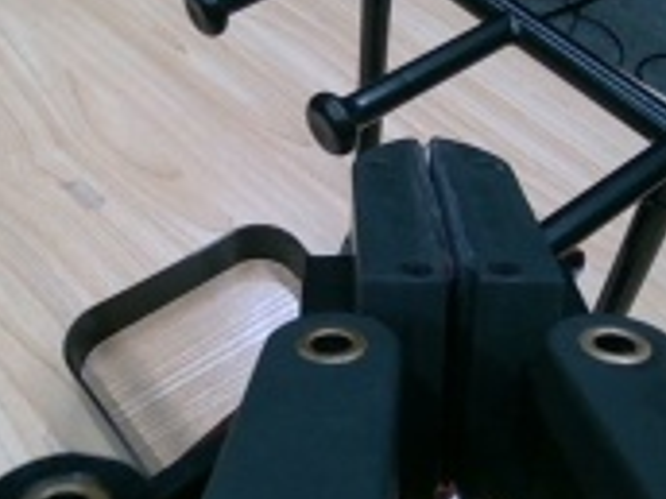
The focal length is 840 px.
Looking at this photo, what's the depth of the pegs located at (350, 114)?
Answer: Around 6.1 inches.
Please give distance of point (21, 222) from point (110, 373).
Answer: ~3.8 inches
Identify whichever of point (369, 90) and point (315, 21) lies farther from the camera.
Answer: Point (315, 21).
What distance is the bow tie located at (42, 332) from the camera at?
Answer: I can't see the bow tie here.
